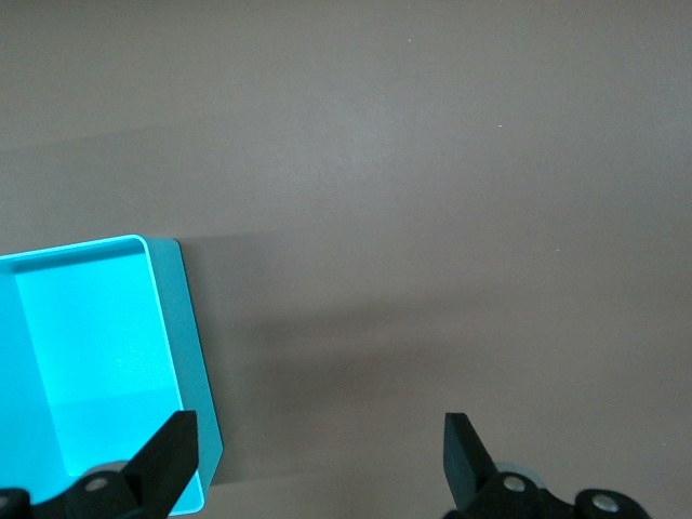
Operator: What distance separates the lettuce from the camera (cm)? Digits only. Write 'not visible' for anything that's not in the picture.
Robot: not visible
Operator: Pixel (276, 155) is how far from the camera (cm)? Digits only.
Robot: 52.3
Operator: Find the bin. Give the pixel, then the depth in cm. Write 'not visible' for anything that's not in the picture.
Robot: (103, 357), 55.5 cm
